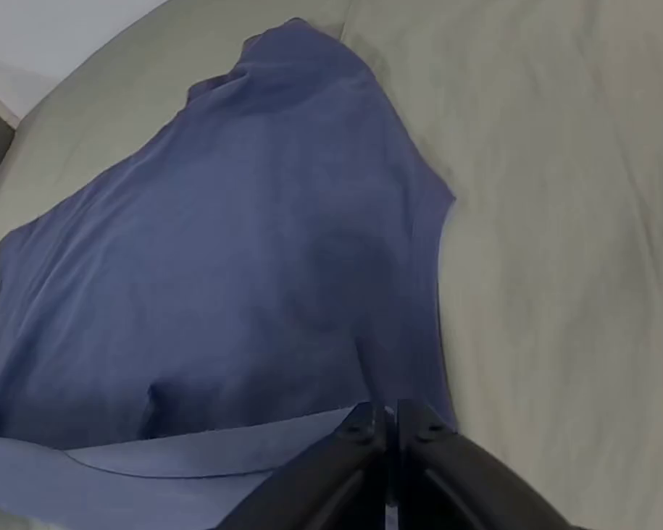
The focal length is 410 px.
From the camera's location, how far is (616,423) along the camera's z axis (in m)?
0.15

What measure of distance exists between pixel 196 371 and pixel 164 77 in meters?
0.47

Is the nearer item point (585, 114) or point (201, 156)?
point (585, 114)

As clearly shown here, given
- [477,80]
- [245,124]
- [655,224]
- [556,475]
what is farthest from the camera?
[245,124]

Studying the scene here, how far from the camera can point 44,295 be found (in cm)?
42.3

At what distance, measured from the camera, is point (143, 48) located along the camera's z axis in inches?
27.07

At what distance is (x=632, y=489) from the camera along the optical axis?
0.448ft

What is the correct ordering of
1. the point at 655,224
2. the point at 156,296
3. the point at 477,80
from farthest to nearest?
1. the point at 156,296
2. the point at 477,80
3. the point at 655,224

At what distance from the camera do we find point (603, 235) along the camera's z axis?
0.636ft

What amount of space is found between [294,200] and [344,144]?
0.06 m

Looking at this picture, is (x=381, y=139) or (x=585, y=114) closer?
(x=585, y=114)

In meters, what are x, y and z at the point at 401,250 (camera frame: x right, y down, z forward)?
(0.041, -0.009, 0.243)

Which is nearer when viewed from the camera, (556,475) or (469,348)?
(556,475)

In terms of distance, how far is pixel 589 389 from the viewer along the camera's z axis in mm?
167

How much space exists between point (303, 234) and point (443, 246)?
99 mm

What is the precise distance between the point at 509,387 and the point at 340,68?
29.0cm

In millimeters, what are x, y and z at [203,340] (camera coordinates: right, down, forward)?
(-91, 53, 281)

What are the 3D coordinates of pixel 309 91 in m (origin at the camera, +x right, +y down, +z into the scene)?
(-0.022, -0.152, 0.342)

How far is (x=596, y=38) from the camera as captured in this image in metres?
0.25

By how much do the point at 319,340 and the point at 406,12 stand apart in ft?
1.11

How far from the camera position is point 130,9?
33.51 inches

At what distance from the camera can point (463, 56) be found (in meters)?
0.30

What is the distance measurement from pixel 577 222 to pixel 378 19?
30.8 centimetres
